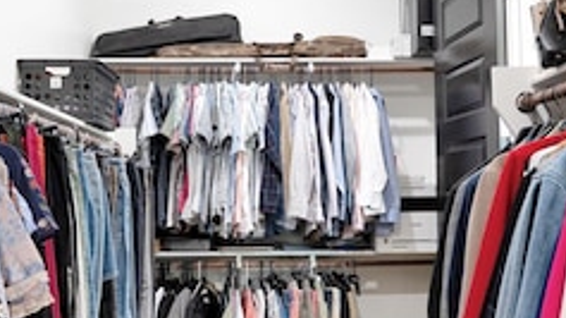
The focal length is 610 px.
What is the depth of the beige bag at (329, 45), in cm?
319.9
